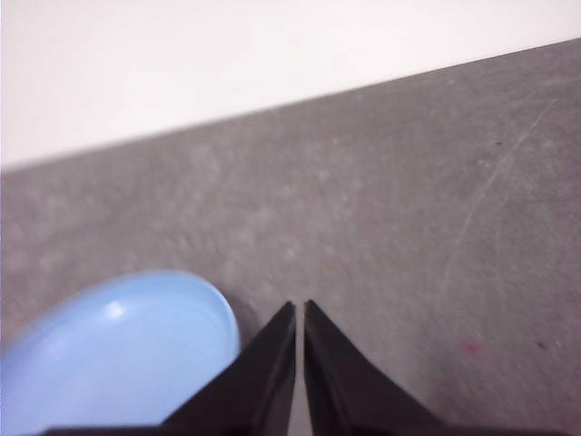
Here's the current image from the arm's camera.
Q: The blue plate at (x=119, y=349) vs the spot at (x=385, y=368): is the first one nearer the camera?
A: No
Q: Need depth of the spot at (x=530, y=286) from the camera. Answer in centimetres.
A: 27.2
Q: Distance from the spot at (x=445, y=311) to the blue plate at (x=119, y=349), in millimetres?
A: 238
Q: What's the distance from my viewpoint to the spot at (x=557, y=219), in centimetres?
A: 31.6
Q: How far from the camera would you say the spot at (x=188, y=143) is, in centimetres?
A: 65.8
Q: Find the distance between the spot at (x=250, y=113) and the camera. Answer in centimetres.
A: 71.0
